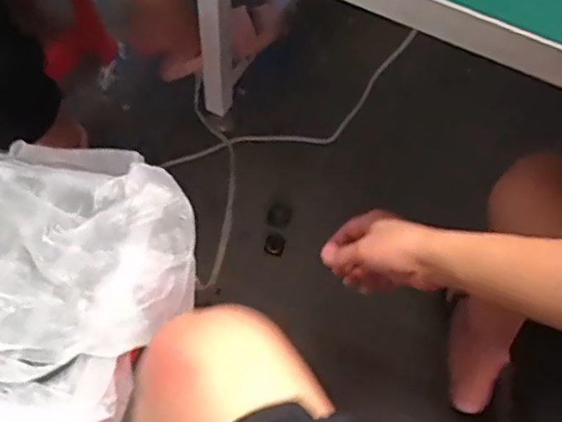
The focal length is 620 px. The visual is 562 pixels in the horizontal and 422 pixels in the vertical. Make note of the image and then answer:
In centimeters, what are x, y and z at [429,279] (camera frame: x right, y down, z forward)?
(13.0, 6.0, 55.6)

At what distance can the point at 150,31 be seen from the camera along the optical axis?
107.5 centimetres

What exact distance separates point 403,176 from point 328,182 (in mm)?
131

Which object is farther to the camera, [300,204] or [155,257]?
[300,204]

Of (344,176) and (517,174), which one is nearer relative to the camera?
(517,174)

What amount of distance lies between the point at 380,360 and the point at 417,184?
315 mm

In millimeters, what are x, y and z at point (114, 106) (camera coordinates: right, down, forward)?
(-325, -204, 1201)

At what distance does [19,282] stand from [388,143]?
0.686 m

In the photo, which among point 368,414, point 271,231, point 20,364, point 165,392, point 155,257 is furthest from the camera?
point 271,231

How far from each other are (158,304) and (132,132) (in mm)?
699

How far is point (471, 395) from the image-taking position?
90.0 cm

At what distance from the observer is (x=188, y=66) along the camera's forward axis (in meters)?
1.120

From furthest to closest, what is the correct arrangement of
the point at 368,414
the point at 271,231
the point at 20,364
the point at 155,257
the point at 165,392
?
the point at 271,231
the point at 368,414
the point at 155,257
the point at 20,364
the point at 165,392

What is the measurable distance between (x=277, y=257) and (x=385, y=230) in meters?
0.527

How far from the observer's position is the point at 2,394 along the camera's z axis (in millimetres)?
538

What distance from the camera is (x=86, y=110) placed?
1188mm

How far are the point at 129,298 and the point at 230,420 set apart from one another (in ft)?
0.685

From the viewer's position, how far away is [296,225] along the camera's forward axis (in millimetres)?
1115

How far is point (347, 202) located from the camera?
1118 millimetres

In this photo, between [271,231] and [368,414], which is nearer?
[368,414]

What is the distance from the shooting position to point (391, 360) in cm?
100.3

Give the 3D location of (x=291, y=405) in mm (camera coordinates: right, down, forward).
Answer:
(7, 127, 409)

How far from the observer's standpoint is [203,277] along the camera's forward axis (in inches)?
42.62
